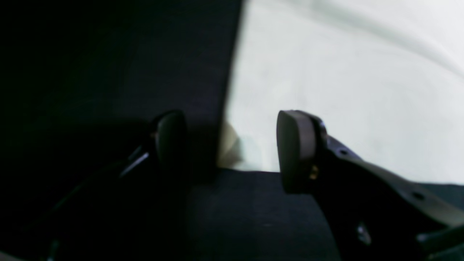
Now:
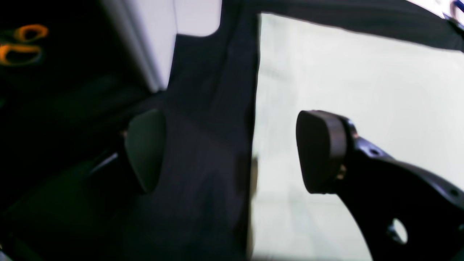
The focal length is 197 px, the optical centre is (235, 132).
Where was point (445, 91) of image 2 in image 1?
out of view
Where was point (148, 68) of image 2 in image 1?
out of view
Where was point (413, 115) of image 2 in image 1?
out of view
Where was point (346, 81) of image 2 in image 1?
out of view
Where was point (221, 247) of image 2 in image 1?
out of view
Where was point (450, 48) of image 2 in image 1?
out of view
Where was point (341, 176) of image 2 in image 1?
on the gripper
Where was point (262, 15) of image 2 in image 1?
out of view
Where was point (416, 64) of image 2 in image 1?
out of view
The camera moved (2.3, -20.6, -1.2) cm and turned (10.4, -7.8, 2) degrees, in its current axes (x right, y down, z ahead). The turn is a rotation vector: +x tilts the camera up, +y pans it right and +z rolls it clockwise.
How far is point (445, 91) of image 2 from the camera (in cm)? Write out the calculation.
Same point in image 1: out of view, so can't triangulate
Depth ≈ 28.4 cm
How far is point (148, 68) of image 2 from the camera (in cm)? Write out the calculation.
Same point in image 1: out of view, so can't triangulate
Depth ≈ 19.3 cm
